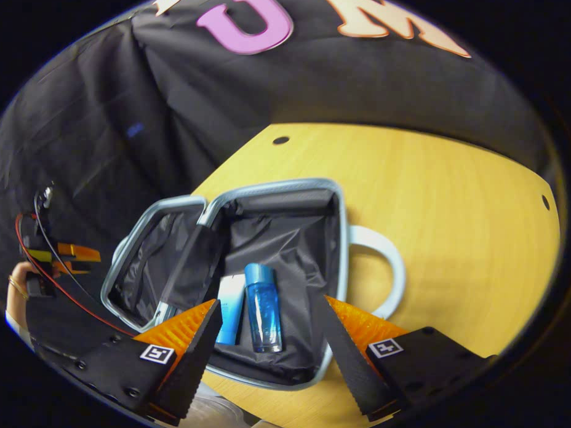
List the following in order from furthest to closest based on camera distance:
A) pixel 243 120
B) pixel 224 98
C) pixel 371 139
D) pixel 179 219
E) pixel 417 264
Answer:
pixel 243 120
pixel 224 98
pixel 371 139
pixel 179 219
pixel 417 264

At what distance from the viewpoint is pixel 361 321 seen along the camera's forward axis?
10.0 centimetres

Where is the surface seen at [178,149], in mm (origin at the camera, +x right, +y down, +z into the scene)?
(-473, -338, 756)

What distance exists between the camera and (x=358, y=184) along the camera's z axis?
0.366m

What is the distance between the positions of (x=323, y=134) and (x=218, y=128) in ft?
1.459

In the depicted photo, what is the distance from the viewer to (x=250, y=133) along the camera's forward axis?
0.707 m

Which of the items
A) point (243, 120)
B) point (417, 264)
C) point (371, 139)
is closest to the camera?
point (417, 264)

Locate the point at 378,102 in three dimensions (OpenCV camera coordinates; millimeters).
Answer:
(256, -338, 409)

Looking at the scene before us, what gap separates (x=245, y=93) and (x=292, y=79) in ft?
0.600

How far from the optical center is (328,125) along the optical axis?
56.2cm

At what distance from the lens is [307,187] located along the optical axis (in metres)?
0.298

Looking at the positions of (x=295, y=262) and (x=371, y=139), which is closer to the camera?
(x=295, y=262)

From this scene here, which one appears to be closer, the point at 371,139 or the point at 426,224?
the point at 426,224

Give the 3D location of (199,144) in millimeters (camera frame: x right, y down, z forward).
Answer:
(-380, -361, 792)

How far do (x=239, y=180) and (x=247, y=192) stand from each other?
18.9 cm

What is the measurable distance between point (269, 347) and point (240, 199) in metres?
0.265

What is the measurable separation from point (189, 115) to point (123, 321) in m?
0.828

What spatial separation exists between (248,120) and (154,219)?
51.4 cm

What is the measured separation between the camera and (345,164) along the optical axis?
41.7cm

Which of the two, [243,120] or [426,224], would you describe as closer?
[426,224]

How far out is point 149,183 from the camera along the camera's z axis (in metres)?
0.692

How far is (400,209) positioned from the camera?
0.299 meters

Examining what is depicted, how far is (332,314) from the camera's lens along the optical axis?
4.33 inches
